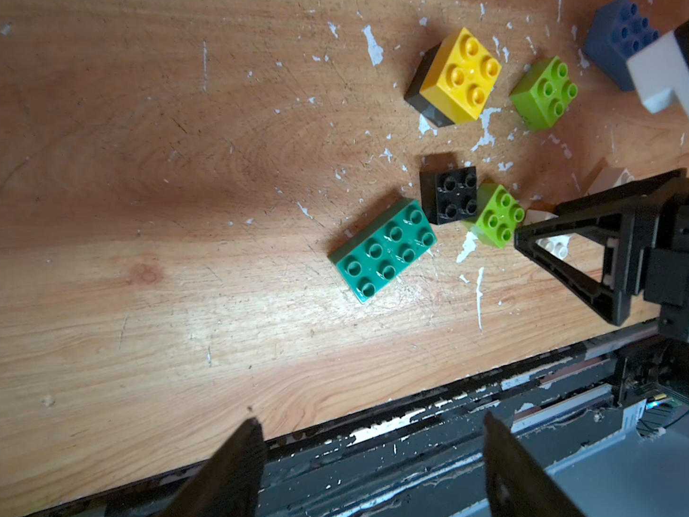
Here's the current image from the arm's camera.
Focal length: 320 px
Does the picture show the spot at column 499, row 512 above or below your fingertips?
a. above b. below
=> b
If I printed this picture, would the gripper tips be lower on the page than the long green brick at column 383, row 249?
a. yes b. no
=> a
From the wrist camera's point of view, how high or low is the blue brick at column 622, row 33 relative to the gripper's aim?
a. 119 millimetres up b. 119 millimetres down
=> a
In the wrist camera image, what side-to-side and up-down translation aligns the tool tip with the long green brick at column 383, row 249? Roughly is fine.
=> 9 millimetres right, 1 millimetre up
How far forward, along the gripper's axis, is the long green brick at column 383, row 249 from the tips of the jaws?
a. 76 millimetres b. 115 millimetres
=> b
